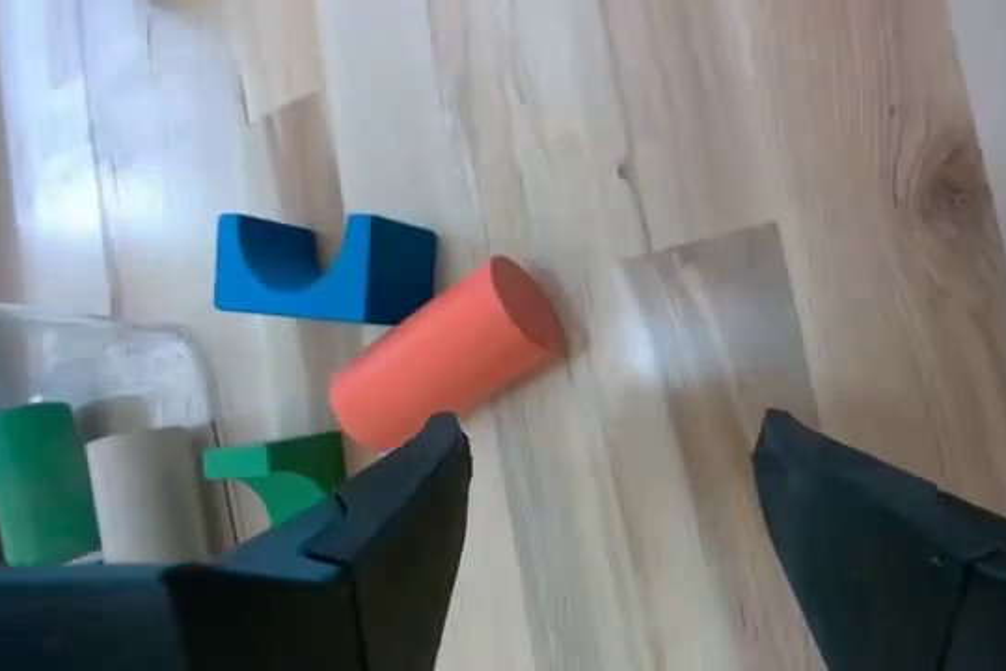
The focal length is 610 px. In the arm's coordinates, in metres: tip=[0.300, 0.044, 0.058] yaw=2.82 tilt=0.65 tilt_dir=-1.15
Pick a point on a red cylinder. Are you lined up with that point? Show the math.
Red cylinder: at (449, 355)
Going straight down, the gripper lands at: (686, 435)
Error right in the image ≈ -0.050 m
Error up in the image ≈ 0.020 m
Image right, in the arm's axes = (cos(yaw), sin(yaw)) = (cos(2.82), sin(2.82)) = (-0.949, 0.316)
Image up, in the arm's axes = (-sin(yaw), cos(yaw)) = (-0.316, -0.949)
Move = error right × image right + error up × image up = -0.050 × (-0.949, 0.316) + 0.020 × (-0.316, -0.949) = (0.041, -0.035) m
Target = tip + move = (0.300, 0.044) + (0.041, -0.035) = (0.341, 0.009) m
Length of the move = √(0.041² + (-0.035)²) = 0.054 m
Lined up (within 0.02 m)? 0.054 ≥ 0.02, so no
